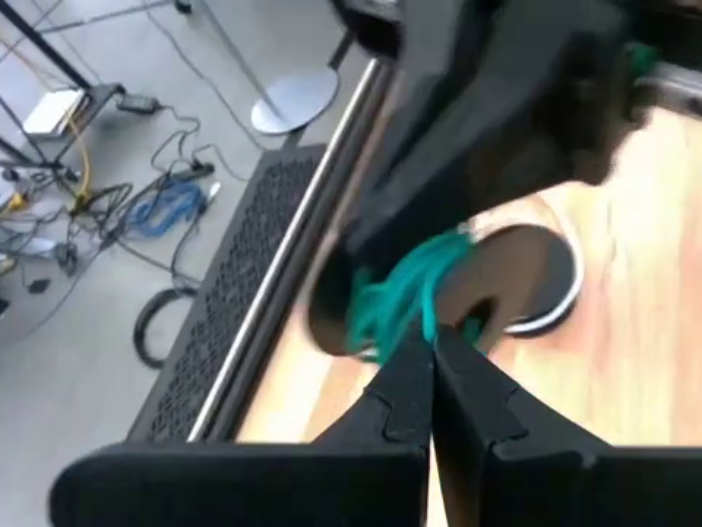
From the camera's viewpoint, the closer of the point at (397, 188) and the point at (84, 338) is the point at (397, 188).
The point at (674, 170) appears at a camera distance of 31.2 centimetres.
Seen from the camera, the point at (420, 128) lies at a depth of 12.8 centimetres.
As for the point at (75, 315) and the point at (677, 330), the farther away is the point at (75, 315).
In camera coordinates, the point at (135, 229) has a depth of 194.1 centimetres.
